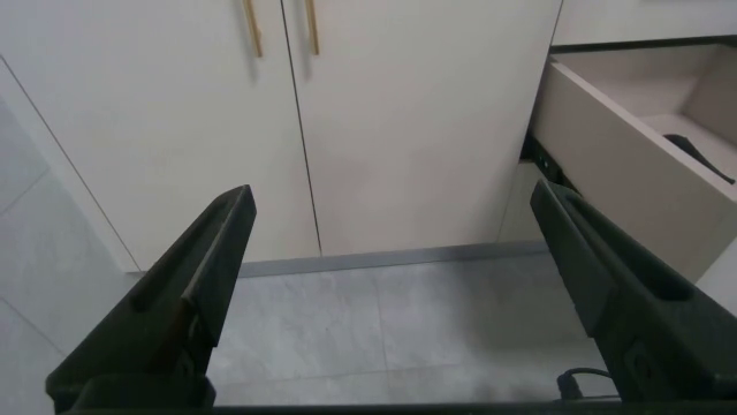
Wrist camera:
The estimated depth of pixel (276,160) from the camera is 25.5 in.
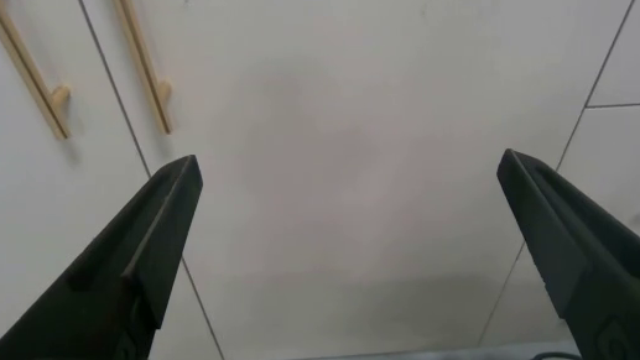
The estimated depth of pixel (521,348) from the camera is 23.5 in.
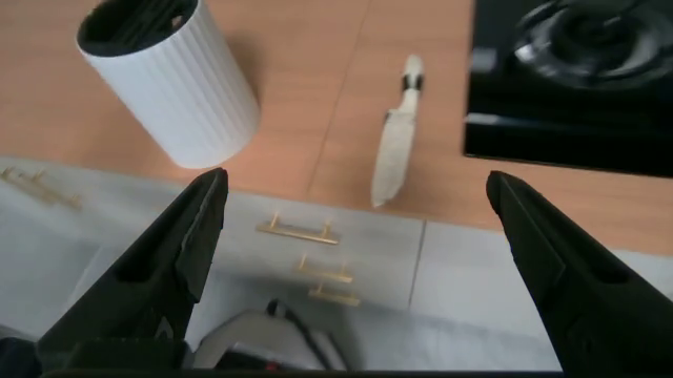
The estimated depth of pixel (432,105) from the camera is 19.5 in.
